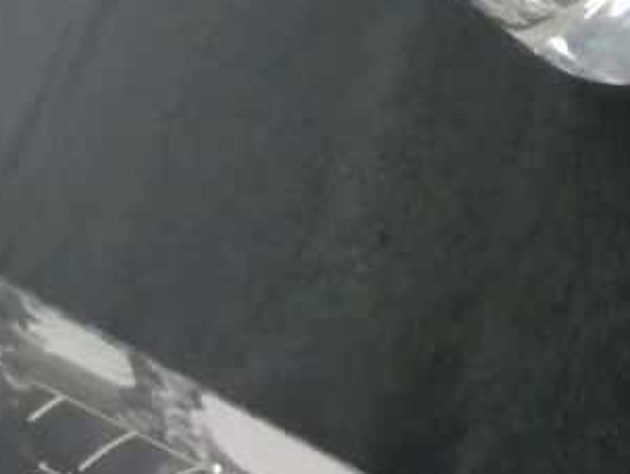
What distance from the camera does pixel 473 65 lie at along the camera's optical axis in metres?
0.198

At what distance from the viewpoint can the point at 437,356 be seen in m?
0.165

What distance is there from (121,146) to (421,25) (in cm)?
13.0

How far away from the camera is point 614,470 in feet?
0.426

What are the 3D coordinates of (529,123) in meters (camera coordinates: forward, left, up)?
(0.177, -0.030, 0.016)

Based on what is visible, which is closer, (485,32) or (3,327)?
(3,327)

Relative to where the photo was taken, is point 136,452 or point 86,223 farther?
point 86,223

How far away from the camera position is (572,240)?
0.509 ft

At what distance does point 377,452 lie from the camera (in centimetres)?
16.5

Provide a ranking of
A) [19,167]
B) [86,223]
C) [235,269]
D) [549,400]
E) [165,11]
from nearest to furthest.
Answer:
[549,400] → [235,269] → [86,223] → [165,11] → [19,167]

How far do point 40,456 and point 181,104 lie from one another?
0.211m

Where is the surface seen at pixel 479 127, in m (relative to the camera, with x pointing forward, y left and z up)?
(0.187, -0.024, 0.016)

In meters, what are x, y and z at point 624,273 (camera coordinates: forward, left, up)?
(0.144, -0.035, -0.004)

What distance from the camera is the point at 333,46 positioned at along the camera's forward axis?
0.248 m

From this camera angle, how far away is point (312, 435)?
18.0cm

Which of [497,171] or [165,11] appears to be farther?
[165,11]

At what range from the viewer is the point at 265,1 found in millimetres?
295

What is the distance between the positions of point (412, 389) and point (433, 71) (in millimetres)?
64

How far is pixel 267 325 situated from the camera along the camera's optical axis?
21.0 cm

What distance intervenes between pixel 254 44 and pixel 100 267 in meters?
0.063

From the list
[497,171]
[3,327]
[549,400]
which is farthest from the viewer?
[497,171]

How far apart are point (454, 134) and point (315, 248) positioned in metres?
0.033

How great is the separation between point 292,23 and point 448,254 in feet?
0.367
